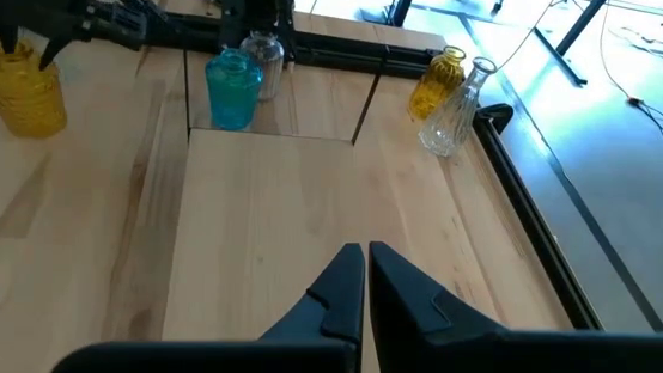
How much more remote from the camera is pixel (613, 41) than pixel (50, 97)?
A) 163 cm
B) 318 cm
B)
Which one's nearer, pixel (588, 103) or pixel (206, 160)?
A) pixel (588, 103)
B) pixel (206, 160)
B)
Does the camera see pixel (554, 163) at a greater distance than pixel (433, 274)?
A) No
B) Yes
B)
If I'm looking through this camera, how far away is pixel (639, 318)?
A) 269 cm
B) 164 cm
B)
